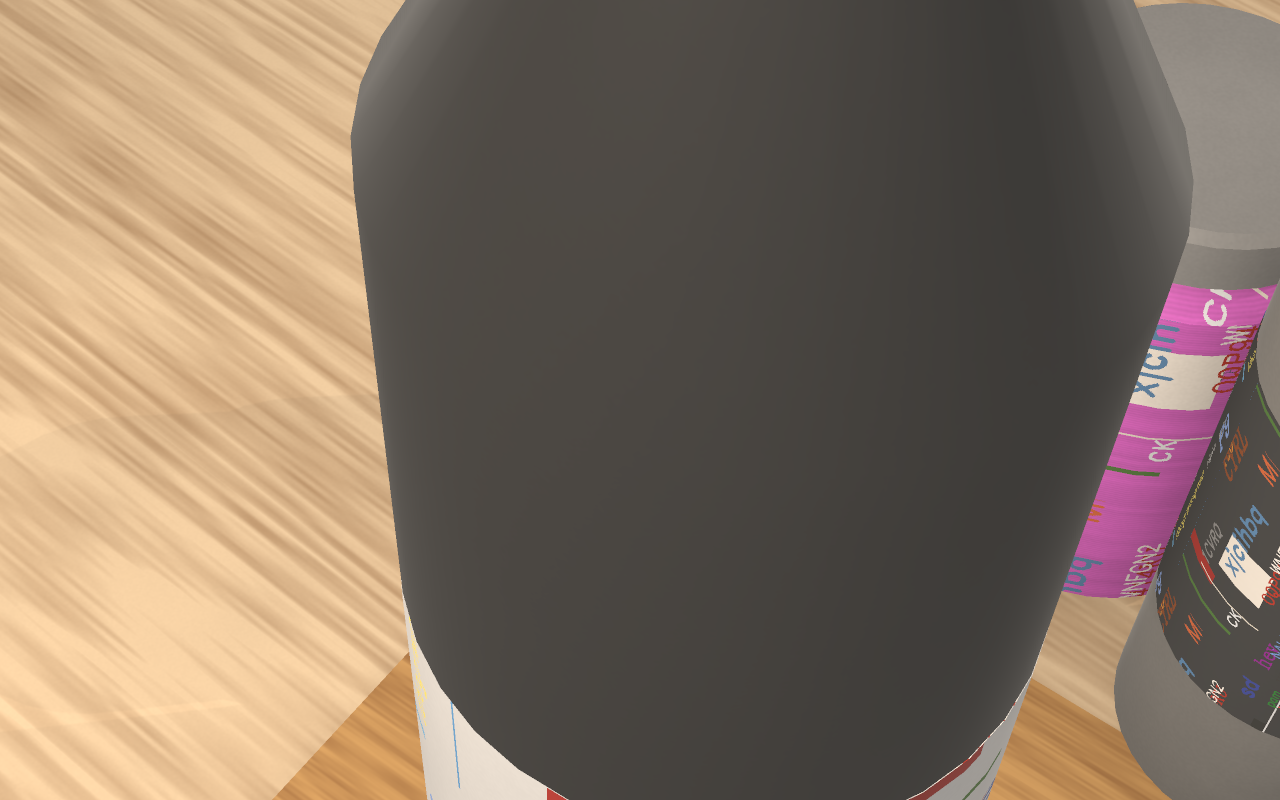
the spot at 598,5 camera distance (cm) = 17.8
the spot at 644,93 z-depth (cm) = 17.8
distance to the spot at 1196,131 minus distance to the spot at 706,458 (cm) = 18.9
3D distance between the spot at 706,458 and the spot at 1175,542 (cm) = 23.1
viewer distance to the spot at 347,470 (cm) = 47.4
dist the spot at 644,93 to the spot at 347,470 (cm) = 30.7
nearest to cam (the spot at 1099,261|the spot at 1175,542) = spot at 1099,261
